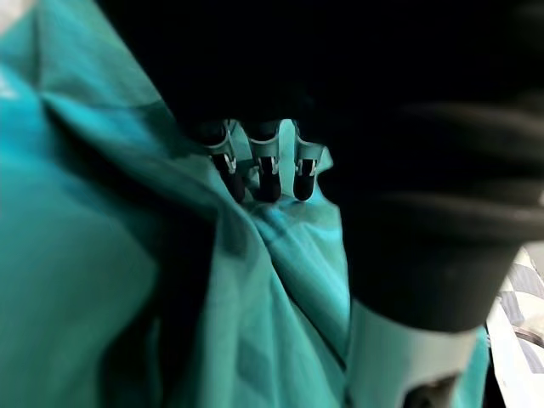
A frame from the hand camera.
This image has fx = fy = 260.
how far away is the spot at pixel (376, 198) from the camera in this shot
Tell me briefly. 6.3 cm from the camera.
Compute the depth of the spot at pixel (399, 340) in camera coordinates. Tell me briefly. Around 7.8 cm.
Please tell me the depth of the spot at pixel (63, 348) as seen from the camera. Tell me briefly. It's roughly 12.6 cm from the lens.
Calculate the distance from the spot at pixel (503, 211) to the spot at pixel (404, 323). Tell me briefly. About 4.1 cm apart.
